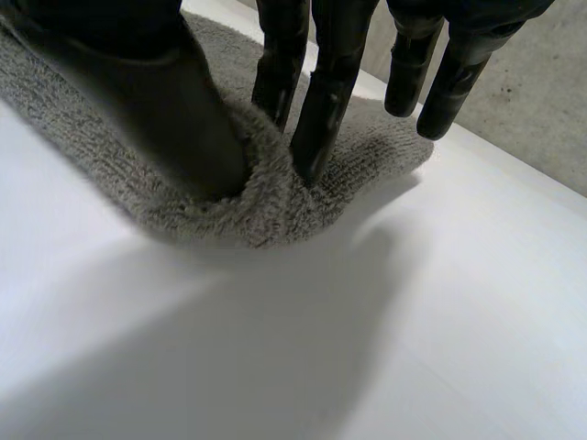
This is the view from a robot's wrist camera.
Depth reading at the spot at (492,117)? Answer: 57 cm or so.
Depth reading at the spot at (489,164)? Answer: 47 cm or so.
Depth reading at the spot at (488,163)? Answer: 47 cm or so.
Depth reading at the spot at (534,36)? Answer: 51 cm or so.
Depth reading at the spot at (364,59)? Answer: 67 cm or so.
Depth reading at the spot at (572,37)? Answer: 49 cm or so.
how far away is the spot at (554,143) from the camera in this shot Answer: Its depth is about 53 cm.
